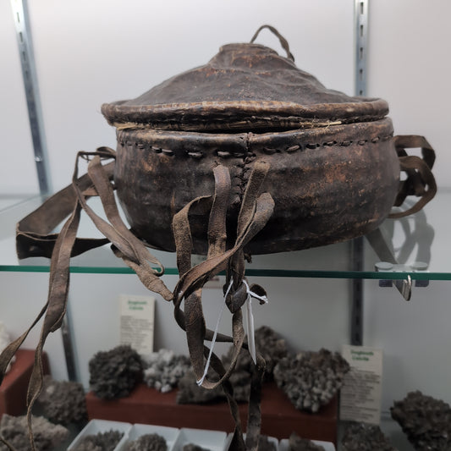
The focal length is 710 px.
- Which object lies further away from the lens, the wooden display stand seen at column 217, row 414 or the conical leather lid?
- the wooden display stand
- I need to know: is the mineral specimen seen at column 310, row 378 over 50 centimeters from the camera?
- yes
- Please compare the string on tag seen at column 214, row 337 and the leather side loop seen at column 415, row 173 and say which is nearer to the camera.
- the string on tag
